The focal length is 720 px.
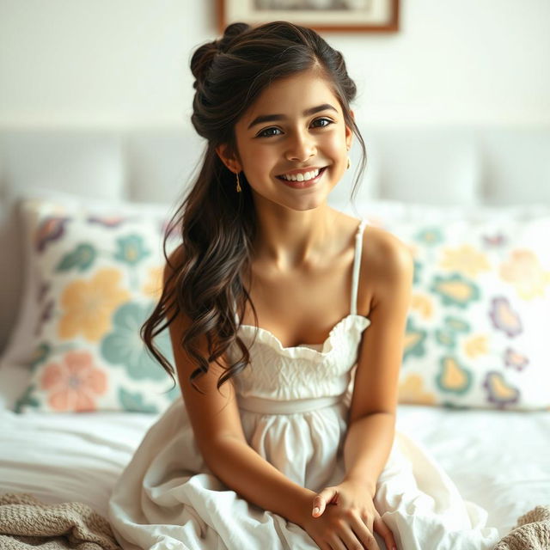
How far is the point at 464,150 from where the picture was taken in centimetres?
213

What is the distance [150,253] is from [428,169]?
85cm

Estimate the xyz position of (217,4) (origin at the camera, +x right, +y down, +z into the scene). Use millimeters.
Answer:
(-172, -813, 2180)

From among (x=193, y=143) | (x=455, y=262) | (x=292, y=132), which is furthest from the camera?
(x=193, y=143)

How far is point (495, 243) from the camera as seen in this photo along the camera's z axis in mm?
1828

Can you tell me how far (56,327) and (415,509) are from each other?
3.37 feet

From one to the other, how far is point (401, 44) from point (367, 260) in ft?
3.71

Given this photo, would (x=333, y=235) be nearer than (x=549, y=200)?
Yes

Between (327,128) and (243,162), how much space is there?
154 mm

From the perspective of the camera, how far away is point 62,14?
7.24ft

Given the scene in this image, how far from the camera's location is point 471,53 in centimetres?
221

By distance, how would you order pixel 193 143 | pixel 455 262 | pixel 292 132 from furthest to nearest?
pixel 193 143
pixel 455 262
pixel 292 132

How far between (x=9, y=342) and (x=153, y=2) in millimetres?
1094

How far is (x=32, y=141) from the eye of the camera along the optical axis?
84.7 inches

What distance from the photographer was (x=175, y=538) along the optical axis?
43.1 inches

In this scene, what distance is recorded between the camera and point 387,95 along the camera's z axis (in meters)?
2.24

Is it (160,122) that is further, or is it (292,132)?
(160,122)

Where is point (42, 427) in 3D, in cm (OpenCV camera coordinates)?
(-52, 34, 162)

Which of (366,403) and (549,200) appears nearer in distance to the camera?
(366,403)

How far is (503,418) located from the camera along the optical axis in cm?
170

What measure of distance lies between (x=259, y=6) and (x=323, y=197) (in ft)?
3.88

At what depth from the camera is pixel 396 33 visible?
219 centimetres

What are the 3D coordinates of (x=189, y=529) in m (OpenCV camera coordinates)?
(-0.13, 0.39, 1.11)
